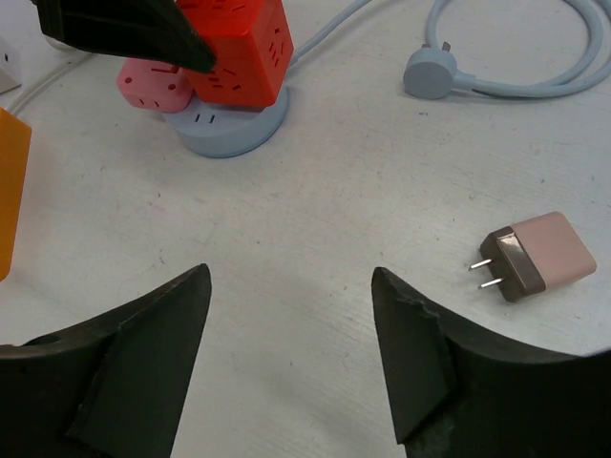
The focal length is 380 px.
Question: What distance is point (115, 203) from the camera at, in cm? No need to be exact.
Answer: 31 cm.

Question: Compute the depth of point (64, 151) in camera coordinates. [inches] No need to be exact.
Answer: 13 in.

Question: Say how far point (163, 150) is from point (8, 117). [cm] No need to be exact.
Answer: 15 cm.

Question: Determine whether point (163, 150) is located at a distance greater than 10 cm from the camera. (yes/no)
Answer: Yes.

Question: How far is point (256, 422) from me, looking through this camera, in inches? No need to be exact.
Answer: 9 in.

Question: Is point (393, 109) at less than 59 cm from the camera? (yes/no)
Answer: Yes.

